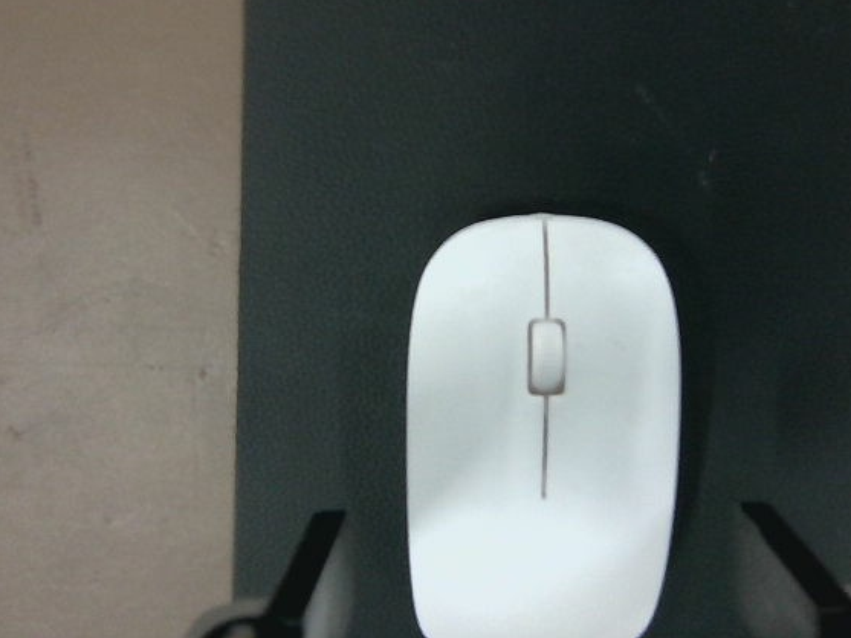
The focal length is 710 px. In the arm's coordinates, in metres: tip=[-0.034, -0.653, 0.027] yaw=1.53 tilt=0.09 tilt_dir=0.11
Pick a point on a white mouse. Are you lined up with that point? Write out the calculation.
White mouse: at (546, 342)
Where the gripper would land: (539, 535)
Gap right in the picture ≈ 0.001 m
Gap up in the picture ≈ 0.046 m
Picture right, in the arm's axes = (cos(yaw), sin(yaw)) = (cos(1.53), sin(1.53)) = (0.041, 0.999)
Picture up, in the arm's axes = (-sin(yaw), cos(yaw)) = (-0.999, 0.041)
Move = gap right * picture right + gap up * picture up = 0.001 * (0.041, 0.999) + 0.046 * (-0.999, 0.041) = (-0.046, 0.003) m
New position = tip + move = (-0.034, -0.653) + (-0.046, 0.003) = (-0.080, -0.650) m
Length of the move = sqrt((-0.046)^2 + 0.003^2) = 0.046 m
Lined up (within 0.02 m)? 0.046 >= 0.02, so no
